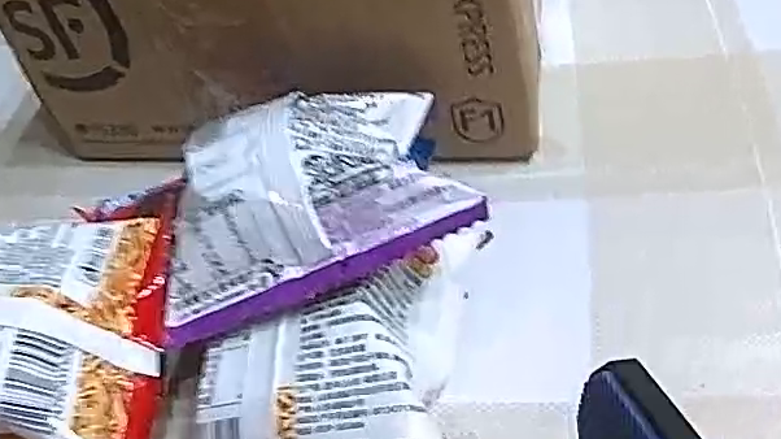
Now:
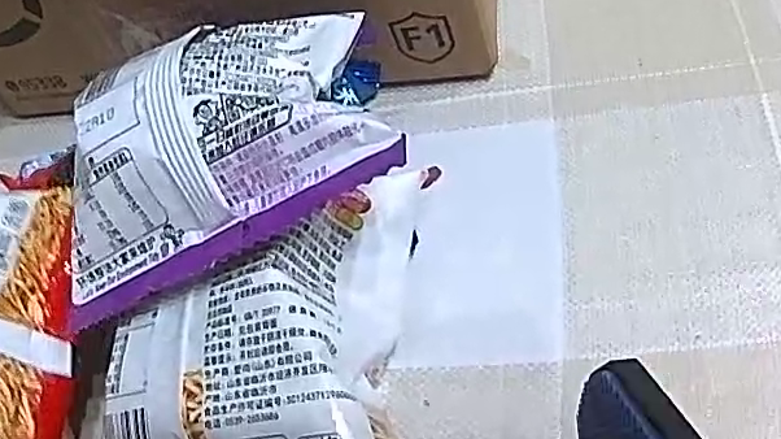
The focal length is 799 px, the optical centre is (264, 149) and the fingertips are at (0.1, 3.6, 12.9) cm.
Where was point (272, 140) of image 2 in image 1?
[374, 193]
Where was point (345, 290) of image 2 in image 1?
[414, 328]
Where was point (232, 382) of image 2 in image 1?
[323, 396]
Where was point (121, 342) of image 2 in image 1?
[213, 360]
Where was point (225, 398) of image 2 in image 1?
[315, 409]
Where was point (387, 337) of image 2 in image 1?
[441, 372]
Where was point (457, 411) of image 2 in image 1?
out of view
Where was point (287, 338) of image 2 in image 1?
[374, 360]
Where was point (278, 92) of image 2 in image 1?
[373, 154]
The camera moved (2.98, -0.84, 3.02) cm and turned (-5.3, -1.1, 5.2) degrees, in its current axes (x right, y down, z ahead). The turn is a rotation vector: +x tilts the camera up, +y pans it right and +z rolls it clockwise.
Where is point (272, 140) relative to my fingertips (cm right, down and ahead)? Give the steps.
Match in image 1: (374, 193)
Lens distortion: small
With the camera's turn undone = (374, 193) rotated by (5.3, 1.1, -5.2) degrees = (390, 108)
Disparity in x = 390 - 272 = 118 px
Pixels from centre = 390 - 264 = 126 px
Depth = (focal length * move right - pixels from centre * move ahead) / disparity = (799 * 2.98 - 126 * 3.02) / 118 = (2381.02 - 380.52) / 118 = 2000.5 / 118 = 17.0 cm
Right of the camera = (x - centre x) * depth / focal length = (272 - 264) * 17.0 / 799 = 0.2 cm
Down from the camera = (y - centre y) * depth / focal length = (140 - 149) * 17.0 / 799 = -0.2 cm
Offset = (right, down, depth) - fingertips = (0.2, -0.2, 17.0) - (0.1, 3.6, 12.9) = (0.1, -3.8, 4.1) cm
Is that point where the fingertips would close? no
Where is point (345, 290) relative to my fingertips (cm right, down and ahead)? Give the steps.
Match in image 1: (414, 328)
Lens distortion: small
With the camera's turn undone = (414, 328) rotated by (5.3, 1.1, -5.2) degrees = (440, 238)
Disparity in x = 440 - 345 = 95 px
Pixels from centre = 440 - 264 = 176 px
Depth = (focal length * move right - pixels from centre * move ahead) / disparity = (799 * 2.98 - 176 * 3.02) / 95 = (2381.02 - 531.52) / 95 = 1849.5 / 95 = 19.5 cm
Right of the camera = (x - centre x) * depth / focal length = (345 - 264) * 19.5 / 799 = 2.0 cm
Down from the camera = (y - centre y) * depth / focal length = (290 - 149) * 19.5 / 799 = 3.4 cm
Offset = (right, down, depth) - fingertips = (2.0, 3.4, 19.5) - (0.1, 3.6, 12.9) = (1.9, -0.2, 6.6) cm
Is that point where the fingertips would close? no
